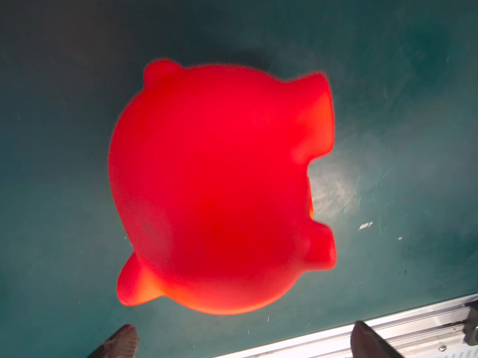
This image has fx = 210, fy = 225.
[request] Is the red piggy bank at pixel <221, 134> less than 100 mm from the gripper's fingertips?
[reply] yes
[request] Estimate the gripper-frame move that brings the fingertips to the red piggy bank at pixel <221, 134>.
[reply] 8 mm left, 72 mm up, 16 mm forward
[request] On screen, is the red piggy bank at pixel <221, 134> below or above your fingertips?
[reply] above
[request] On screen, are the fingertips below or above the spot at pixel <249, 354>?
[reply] above
